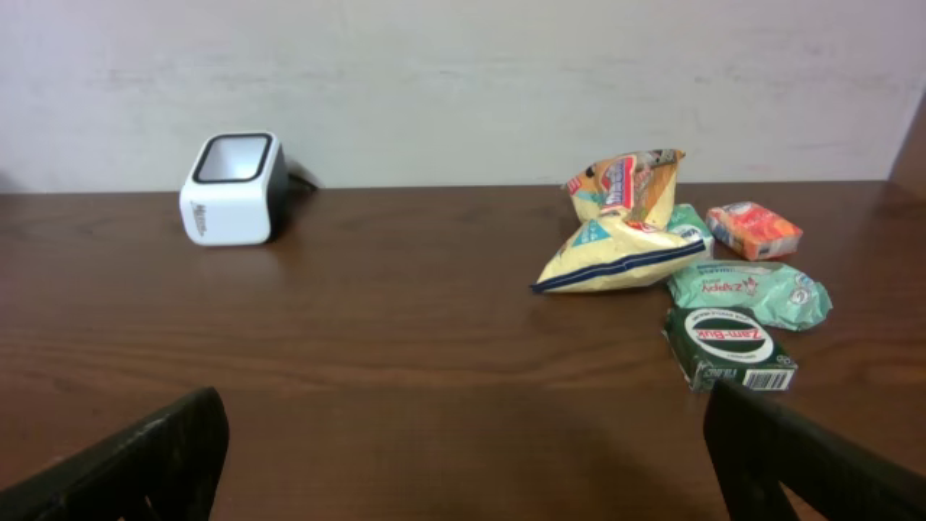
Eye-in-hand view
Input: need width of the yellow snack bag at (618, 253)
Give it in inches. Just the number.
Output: 2.4
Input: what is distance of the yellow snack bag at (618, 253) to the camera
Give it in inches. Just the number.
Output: 14.5
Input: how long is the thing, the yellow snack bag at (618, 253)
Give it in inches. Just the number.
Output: 4.5
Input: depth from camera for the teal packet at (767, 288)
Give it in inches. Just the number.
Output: 14.5
